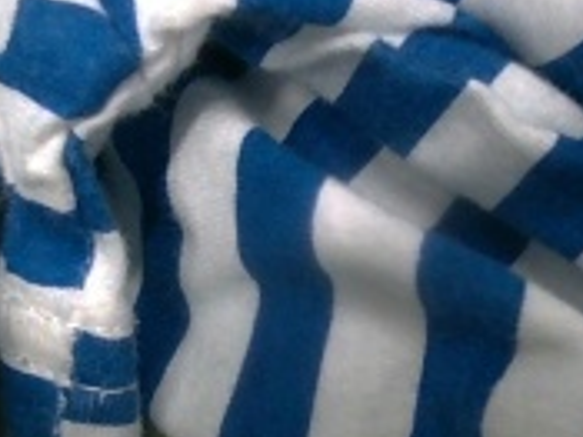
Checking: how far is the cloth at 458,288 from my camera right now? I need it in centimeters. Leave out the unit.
5.4

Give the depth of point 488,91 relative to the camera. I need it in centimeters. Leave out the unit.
5.2

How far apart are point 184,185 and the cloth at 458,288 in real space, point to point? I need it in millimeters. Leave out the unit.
26

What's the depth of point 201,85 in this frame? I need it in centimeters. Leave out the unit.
6.6

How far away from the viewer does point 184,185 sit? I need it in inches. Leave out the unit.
2.6

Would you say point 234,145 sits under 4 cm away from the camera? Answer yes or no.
No.

